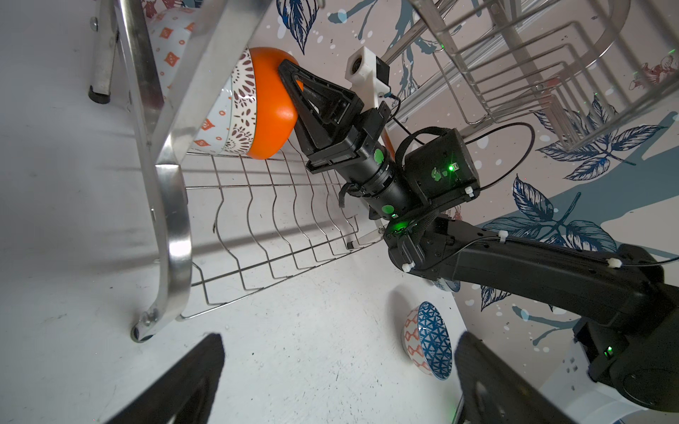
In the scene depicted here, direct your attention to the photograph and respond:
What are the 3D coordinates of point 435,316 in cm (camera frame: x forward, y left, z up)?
(47.6, -19.3, -20.4)

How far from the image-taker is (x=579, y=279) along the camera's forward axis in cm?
23.4

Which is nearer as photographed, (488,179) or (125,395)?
(125,395)

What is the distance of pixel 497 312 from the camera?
0.694 meters

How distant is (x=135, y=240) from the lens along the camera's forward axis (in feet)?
0.736

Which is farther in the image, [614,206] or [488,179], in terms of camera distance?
[488,179]

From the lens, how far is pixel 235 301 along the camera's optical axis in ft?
0.875

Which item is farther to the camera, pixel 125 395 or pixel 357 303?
pixel 357 303

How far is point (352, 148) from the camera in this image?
218 mm

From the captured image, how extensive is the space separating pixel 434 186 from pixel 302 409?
281 mm

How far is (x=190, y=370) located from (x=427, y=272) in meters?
0.268

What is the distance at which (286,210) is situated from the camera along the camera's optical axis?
0.367 meters

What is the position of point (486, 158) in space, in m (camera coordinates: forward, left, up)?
(0.687, -0.425, 0.130)

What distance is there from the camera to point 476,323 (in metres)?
0.730

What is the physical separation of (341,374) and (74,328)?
28.3cm

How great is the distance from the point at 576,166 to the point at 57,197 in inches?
34.81

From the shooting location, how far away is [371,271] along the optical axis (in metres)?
0.467
